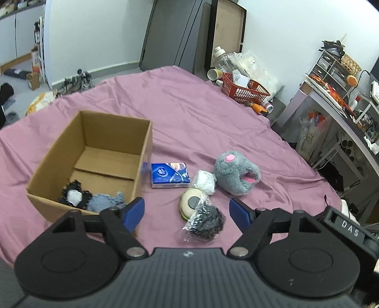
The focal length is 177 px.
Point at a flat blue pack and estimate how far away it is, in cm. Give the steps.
Position in the image: (169, 175)
Edge pixels: (150, 176), (188, 174)
Size in pixels = sqrt((188 - 150)**2 + (176 - 174)**2) = 38 px
Actual size ~ 6.9 cm
Depth = focal length * actual size / size in pixels = 177 * 6.9 / 38 = 32.1 cm
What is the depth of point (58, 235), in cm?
5.9
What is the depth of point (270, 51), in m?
0.793
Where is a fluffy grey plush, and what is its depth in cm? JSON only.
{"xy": [237, 173], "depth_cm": 29.9}
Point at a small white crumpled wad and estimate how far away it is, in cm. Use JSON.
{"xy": [205, 181], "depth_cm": 31.3}
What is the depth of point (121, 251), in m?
0.059
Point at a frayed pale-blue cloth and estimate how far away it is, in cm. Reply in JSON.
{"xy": [106, 201], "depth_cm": 24.3}
